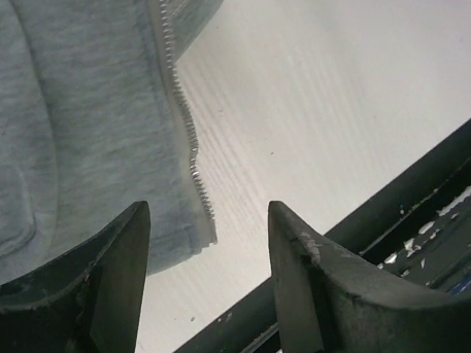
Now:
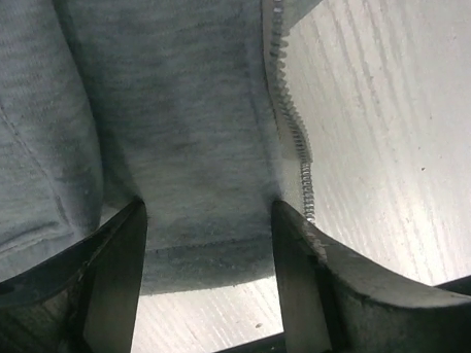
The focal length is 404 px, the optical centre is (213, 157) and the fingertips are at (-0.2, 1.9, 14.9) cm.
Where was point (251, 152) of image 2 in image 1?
[160, 151]
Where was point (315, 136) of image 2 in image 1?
[196, 128]
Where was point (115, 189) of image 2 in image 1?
[65, 200]
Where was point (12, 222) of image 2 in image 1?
out of view
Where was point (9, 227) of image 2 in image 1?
out of view
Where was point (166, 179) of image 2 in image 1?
[101, 187]
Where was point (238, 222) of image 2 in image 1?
[158, 222]
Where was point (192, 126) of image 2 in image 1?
[119, 135]
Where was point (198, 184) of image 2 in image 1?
[124, 190]
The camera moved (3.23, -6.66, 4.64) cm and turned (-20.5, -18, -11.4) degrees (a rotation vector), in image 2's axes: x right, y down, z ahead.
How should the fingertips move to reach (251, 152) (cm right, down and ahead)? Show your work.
In image 1: (160, 151)
Lens distortion: small
Without the rotation = (160, 151) rotated by (20.5, 18, 11.4) degrees = (308, 0)
Disparity in y = 0 - 152 = -152 px
Pixels from centre = 0 - 157 = -157 px
Depth = (focal length · move down - pixels from centre · move ahead) / disparity = (404 · (-6.66) - (-157) · 4.64) / (-152) = (-2690.64 - (-728.48)) / (-152) = -1962.16 / (-152) = 12.9 cm
Right of the camera = (x - centre x) · depth / focal length = (251 - 213) · 12.9 / 404 = 1.2 cm
Down from the camera = (y - centre y) · depth / focal length = (152 - 157) · 12.9 / 404 = -0.2 cm
Offset = (right, down, depth) - fingertips = (1.2, -0.2, 12.9) - (-0.2, 1.9, 14.9) = (1.4, -2.1, -2.0) cm
Between the fingers? no
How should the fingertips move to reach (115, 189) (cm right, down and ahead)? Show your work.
In image 1: (65, 200)
Lens distortion: small
Without the rotation = (65, 200) rotated by (20.5, 18, 11.4) degrees = (205, 37)
Disparity in y = 37 - 189 = -152 px
Pixels from centre = 37 - 157 = -120 px
Depth = (focal length · move down - pixels from centre · move ahead) / disparity = (404 · (-6.66) - (-120) · 4.64) / (-152) = (-2690.64 - (-556.8)) / (-152) = -2133.84 / (-152) = 14.0 cm
Right of the camera = (x - centre x) · depth / focal length = (115 - 213) · 14.0 / 404 = -3.4 cm
Down from the camera = (y - centre y) · depth / focal length = (189 - 157) · 14.0 / 404 = 1.1 cm
Offset = (right, down, depth) - fingertips = (-3.4, 1.1, 14.0) - (-0.2, 1.9, 14.9) = (-3.2, -0.8, -0.9) cm
Between the fingers? maybe
